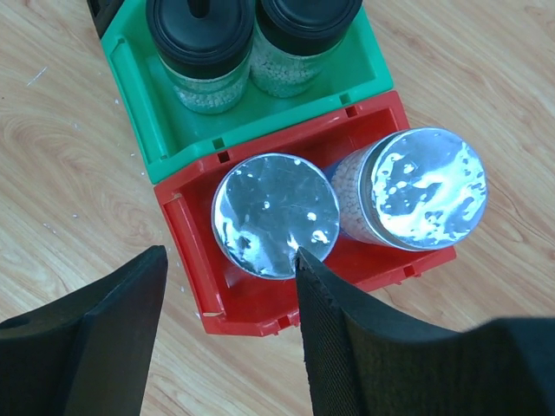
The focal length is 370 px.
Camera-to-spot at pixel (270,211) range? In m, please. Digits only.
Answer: 0.164
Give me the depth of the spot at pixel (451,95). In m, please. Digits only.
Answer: 0.345
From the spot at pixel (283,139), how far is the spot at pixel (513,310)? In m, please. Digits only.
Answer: 0.266
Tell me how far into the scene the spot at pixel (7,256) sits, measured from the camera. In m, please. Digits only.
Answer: 0.288
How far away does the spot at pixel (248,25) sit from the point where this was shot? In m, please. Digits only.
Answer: 0.209
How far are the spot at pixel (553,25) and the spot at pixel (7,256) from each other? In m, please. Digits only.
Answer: 0.521
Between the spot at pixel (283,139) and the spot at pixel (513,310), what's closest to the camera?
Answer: spot at pixel (283,139)
